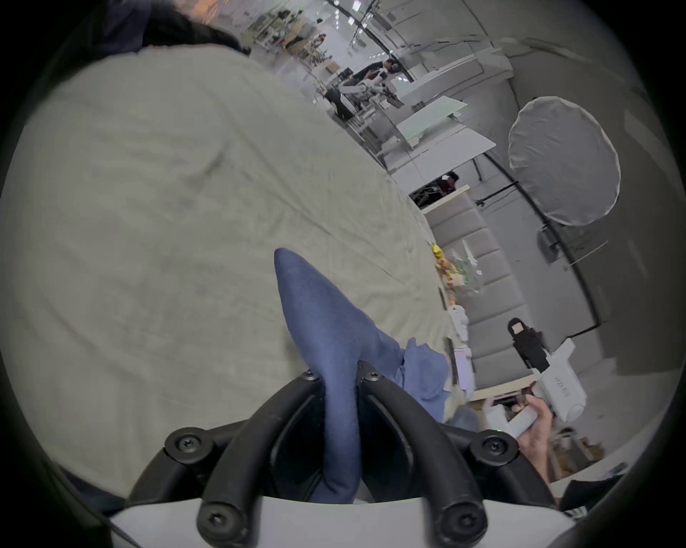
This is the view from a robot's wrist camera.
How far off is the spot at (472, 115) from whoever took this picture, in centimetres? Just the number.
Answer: 422.6
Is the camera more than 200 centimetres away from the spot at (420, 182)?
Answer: yes
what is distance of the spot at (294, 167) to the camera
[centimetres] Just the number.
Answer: 34.5
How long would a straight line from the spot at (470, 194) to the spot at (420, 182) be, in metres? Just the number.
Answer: 1.798
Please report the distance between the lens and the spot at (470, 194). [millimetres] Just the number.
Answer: 1122
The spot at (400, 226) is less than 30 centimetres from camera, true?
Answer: no
